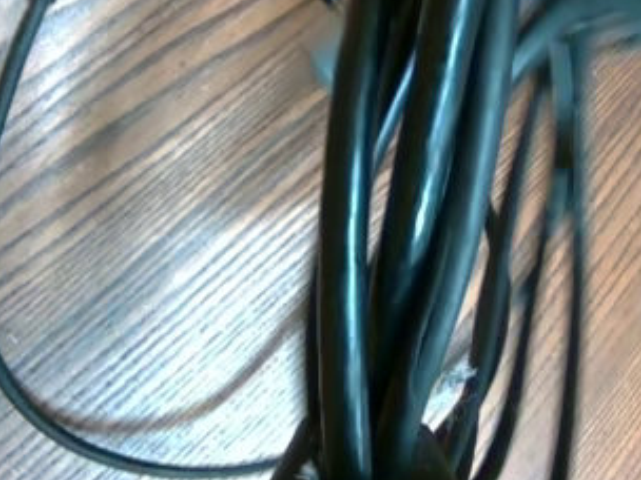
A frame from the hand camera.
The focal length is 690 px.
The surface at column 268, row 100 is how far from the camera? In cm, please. 20.8 cm.
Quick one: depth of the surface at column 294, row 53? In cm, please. 20.9 cm.
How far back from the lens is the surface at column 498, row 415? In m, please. 0.288 m.
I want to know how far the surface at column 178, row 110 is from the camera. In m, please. 0.197 m.
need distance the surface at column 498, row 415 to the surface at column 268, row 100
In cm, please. 16.9 cm.
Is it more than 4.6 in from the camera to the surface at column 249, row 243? Yep.
